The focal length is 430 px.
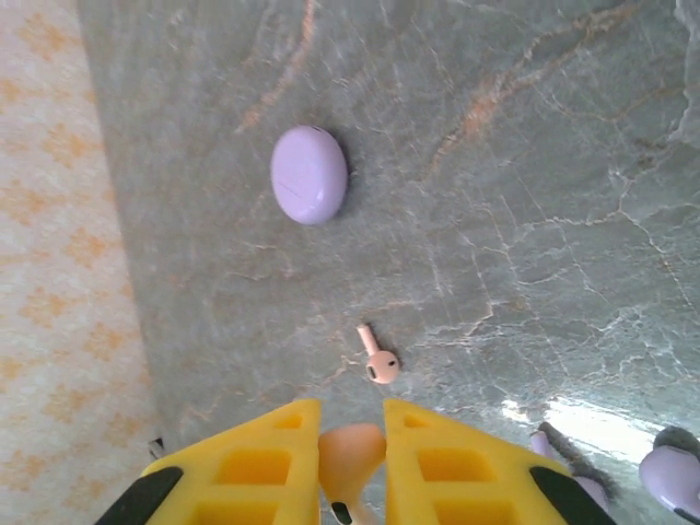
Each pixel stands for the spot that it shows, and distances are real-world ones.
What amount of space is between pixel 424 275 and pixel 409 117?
0.068 meters

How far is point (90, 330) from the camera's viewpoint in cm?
62.2

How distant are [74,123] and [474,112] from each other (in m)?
0.633

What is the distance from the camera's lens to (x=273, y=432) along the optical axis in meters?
0.074

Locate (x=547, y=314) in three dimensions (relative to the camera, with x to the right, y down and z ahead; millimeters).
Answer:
(69, 20, 151)

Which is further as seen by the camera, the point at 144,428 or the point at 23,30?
the point at 144,428

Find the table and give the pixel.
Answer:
(525, 219)

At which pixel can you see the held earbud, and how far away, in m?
(352,451), 0.090 m

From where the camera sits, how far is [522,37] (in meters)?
0.140

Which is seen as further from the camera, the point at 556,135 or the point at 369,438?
the point at 556,135

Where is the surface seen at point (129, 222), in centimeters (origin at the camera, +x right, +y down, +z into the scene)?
(-27.9, -4.5, 52.7)

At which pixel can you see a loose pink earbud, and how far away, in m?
(377,357), 0.209 m

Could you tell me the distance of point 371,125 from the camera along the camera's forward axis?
0.646 feet

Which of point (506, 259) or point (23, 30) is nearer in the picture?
point (506, 259)

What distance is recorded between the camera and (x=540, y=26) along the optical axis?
13.5 centimetres

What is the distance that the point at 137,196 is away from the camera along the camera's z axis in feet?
1.587

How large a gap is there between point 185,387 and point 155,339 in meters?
0.090

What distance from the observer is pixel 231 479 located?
71 millimetres

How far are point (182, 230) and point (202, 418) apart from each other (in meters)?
0.207

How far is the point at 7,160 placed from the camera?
0.549 metres

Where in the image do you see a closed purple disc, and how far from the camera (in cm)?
[308,174], 20.7 cm
